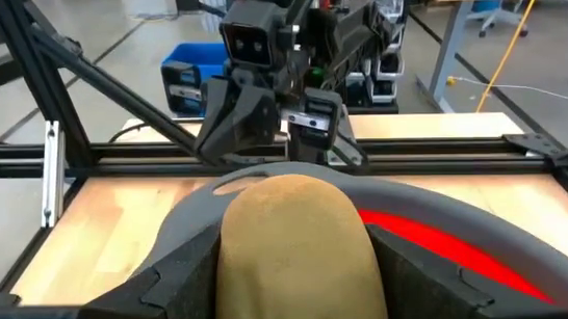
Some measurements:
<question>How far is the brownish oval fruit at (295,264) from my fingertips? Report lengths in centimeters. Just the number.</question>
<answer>2.5</answer>
